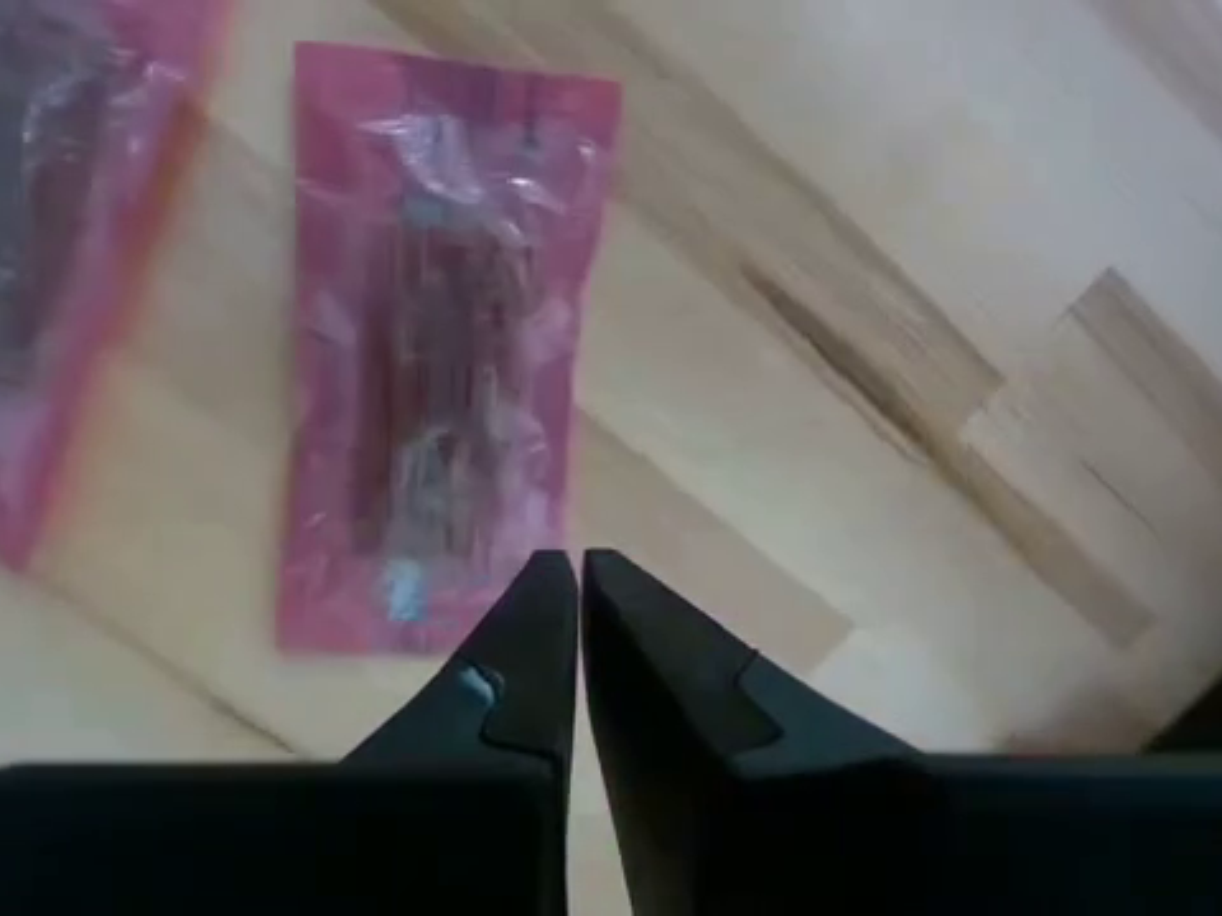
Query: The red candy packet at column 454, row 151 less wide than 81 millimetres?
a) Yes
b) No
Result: a
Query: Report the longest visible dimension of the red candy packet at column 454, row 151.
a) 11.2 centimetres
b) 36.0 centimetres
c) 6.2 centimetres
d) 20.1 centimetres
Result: a
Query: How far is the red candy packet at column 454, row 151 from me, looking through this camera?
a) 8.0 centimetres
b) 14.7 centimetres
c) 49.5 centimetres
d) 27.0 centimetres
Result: b
